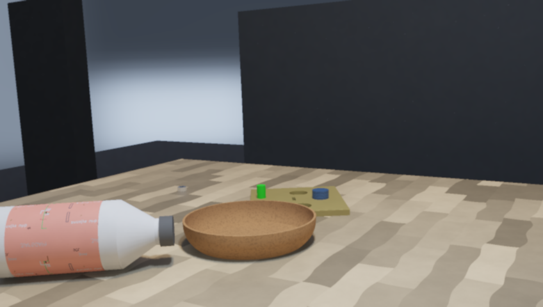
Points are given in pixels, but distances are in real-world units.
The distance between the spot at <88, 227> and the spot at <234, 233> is 7 inches.
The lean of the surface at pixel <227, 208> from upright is 7 deg.
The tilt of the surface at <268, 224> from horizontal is 2 deg.
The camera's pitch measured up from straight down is 81 deg.
